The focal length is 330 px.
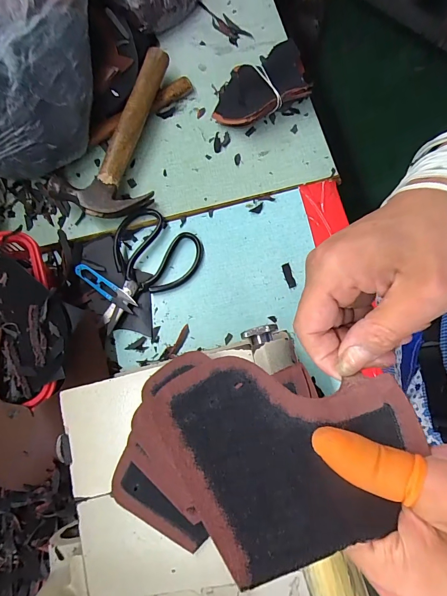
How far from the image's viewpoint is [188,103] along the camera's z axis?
0.503 meters

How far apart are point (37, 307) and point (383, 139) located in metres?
1.620

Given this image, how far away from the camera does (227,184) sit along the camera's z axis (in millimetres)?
477

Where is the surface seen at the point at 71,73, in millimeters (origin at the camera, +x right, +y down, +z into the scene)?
(-186, -274, 406)

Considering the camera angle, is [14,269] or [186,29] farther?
[186,29]

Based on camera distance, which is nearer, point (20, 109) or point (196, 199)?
point (20, 109)

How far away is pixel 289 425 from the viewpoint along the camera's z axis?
0.169 metres

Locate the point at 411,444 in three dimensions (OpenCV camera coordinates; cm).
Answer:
(9.1, 7.1, 16.0)

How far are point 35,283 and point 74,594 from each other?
0.928 feet

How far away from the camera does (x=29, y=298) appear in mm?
363

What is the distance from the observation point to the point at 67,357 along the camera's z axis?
0.362 metres

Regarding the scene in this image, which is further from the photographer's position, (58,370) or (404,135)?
(404,135)

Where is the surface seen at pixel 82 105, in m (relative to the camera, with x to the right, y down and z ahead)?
(-0.182, -0.248, 0.428)

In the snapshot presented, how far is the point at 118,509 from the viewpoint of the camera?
0.904 ft

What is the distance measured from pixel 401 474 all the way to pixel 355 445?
20mm

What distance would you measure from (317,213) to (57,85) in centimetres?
36.3

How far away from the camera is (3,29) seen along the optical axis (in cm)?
35.2

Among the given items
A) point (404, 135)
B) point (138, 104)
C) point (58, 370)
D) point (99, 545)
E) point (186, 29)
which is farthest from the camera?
point (404, 135)

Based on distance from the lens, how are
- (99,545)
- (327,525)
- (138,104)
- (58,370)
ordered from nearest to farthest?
(327,525), (99,545), (58,370), (138,104)

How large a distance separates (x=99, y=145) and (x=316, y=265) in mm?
439

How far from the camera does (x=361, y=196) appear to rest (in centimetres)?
155.0

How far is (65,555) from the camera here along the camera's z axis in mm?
293

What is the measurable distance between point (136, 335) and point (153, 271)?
0.301ft
